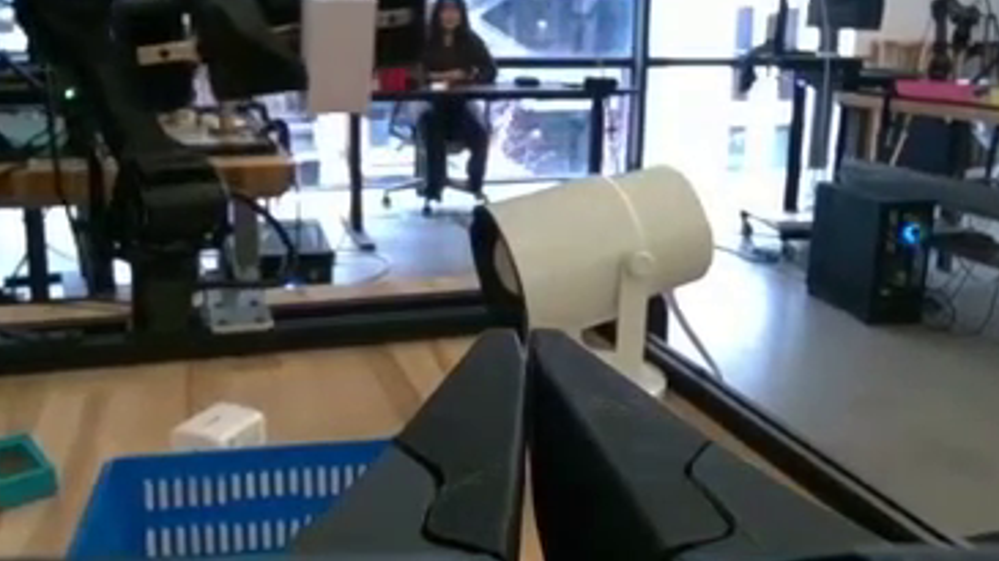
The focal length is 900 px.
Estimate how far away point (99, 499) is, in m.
0.408
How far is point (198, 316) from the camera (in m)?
0.739
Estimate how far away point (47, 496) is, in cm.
50.8
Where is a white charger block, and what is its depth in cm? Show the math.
Location: (225, 425)
Edge pixels: (175, 428), (262, 423)
Apparent size = sqrt((262 - 175)**2 + (428 - 423)**2) = 87 px
Real size ~ 5.2 cm
Distance from the camera = focal length * real size / apparent size = 900 * 5.2 / 87 = 53.8 cm
